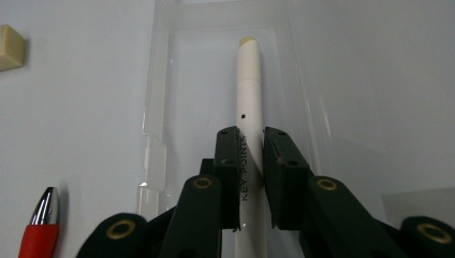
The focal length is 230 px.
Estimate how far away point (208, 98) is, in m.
0.129
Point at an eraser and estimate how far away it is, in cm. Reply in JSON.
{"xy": [12, 40], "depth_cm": 13.8}
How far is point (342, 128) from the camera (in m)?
0.120
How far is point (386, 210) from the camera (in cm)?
10.5
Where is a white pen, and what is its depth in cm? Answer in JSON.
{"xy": [251, 234], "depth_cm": 7.8}
